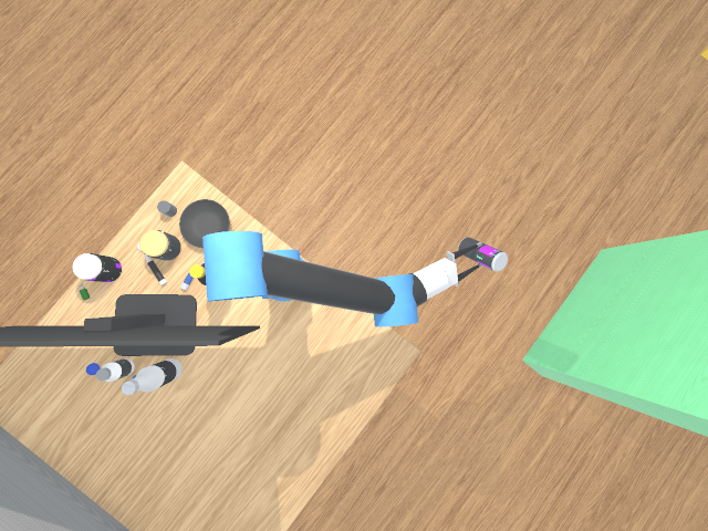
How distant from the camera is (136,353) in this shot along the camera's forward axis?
1079 mm

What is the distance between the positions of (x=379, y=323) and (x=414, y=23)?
1.908 metres

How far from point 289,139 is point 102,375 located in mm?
1439

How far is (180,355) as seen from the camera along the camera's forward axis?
108.7 centimetres

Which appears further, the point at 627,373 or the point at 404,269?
the point at 404,269

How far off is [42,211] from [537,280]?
2526mm

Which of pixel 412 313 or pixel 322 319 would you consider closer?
pixel 412 313

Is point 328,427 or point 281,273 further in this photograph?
point 328,427

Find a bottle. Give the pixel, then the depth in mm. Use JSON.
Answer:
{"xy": [115, 370], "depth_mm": 1001}

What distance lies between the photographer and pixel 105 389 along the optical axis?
1076 millimetres

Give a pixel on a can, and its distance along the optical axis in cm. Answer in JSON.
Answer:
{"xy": [485, 254], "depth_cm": 100.3}

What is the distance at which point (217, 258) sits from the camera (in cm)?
68.1

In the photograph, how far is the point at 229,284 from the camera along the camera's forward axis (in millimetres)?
676

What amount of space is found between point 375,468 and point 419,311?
80.1cm

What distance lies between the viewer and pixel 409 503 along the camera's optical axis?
1914 mm

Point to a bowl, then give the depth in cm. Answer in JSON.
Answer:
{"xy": [202, 220], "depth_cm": 112.7}

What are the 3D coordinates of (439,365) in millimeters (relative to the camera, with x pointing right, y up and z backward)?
(435, -508, -1980)

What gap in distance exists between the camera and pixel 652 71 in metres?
2.189

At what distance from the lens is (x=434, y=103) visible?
2097mm

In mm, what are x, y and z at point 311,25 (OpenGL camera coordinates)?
(-228, 1285, -2094)
